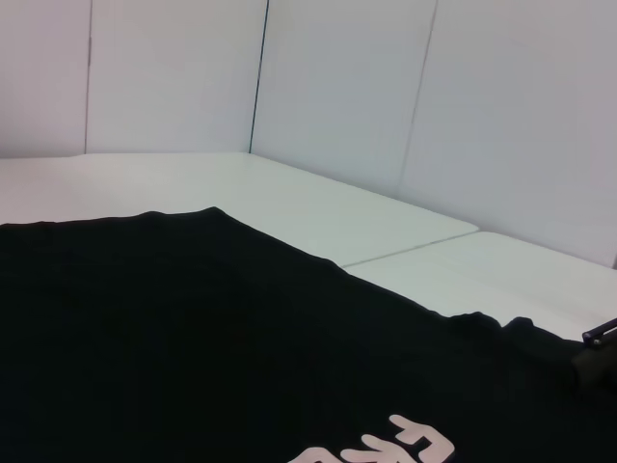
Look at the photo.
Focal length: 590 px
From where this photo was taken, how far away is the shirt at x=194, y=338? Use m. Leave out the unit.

0.450

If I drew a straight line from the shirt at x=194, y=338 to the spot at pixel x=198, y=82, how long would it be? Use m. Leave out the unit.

0.741

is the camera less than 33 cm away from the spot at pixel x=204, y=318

no

